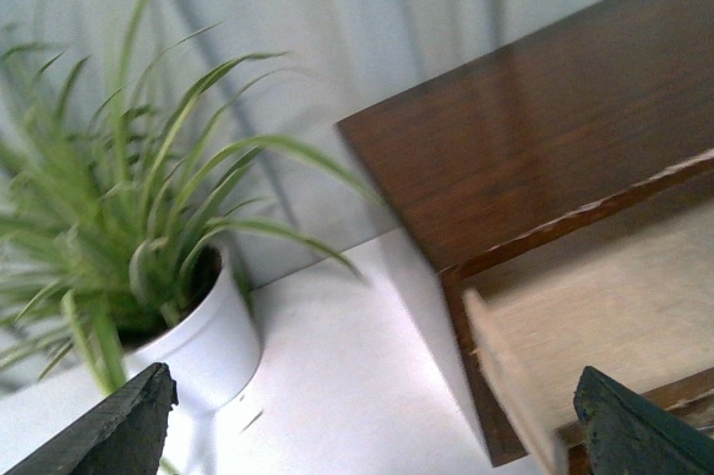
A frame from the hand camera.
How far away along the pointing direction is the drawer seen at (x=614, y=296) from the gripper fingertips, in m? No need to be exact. 0.18 m
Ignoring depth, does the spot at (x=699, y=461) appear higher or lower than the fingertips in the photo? lower
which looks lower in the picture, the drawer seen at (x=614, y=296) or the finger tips the finger tips
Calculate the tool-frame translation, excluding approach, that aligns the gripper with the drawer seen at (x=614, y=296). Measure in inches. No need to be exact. right: 7 in, down: 3 in
